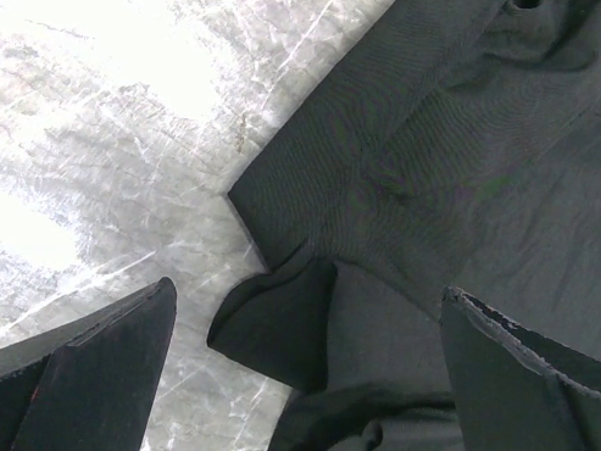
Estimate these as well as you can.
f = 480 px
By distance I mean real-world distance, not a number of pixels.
[INFO] direct distance the point at (x=373, y=428)–the point at (x=462, y=329): 17.5 cm
[INFO] the point at (x=373, y=428) depth from viewpoint: 27.2 cm
[INFO] the point at (x=462, y=329) z distance from camera: 12.3 cm
[INFO] est. distance the point at (x=591, y=340) to the point at (x=349, y=349): 19.4 cm
